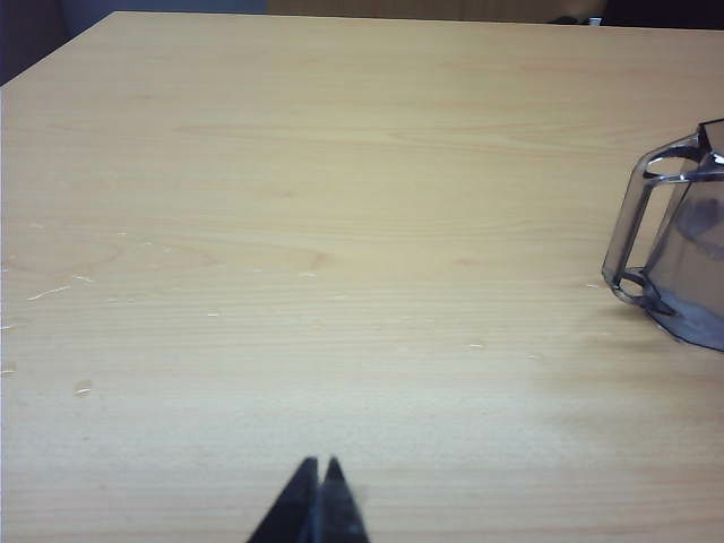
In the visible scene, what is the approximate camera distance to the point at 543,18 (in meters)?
1.44

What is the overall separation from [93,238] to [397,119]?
303 mm

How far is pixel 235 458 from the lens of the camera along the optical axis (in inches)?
8.84

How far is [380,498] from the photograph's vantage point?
21.2 cm

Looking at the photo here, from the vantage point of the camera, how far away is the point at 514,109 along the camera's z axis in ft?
1.79

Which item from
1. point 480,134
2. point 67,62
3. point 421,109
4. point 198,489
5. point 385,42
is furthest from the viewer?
point 385,42

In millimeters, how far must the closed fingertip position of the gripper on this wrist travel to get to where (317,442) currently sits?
143

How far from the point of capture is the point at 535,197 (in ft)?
1.33

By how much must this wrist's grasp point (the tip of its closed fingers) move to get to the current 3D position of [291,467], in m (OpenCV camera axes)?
(-0.025, 0.046, 0.127)

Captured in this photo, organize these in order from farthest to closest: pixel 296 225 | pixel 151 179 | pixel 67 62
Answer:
1. pixel 67 62
2. pixel 151 179
3. pixel 296 225

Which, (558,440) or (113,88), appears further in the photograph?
(113,88)

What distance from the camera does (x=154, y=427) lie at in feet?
0.77

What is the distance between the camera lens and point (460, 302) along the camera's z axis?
306mm

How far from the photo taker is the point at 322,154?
0.45 m

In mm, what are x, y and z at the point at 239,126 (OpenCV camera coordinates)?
(-127, -141, 494)

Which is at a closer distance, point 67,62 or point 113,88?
point 113,88

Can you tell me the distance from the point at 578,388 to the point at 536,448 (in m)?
0.04

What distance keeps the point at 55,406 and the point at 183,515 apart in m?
0.09

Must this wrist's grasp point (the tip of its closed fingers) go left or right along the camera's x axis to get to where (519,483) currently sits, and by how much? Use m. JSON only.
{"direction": "right", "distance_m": 0.072}

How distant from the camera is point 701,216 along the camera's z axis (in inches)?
9.73

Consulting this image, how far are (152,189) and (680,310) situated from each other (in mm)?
367

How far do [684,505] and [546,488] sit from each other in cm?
5.6

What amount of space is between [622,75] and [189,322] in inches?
23.80

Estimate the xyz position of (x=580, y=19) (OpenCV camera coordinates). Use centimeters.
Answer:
(58.4, -70.7, 144.2)

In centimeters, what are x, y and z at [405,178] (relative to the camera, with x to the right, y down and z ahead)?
(2.8, -7.8, 42.3)

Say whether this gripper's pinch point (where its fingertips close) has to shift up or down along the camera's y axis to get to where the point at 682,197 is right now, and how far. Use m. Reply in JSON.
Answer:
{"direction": "up", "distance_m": 0.075}

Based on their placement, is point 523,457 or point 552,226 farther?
point 552,226
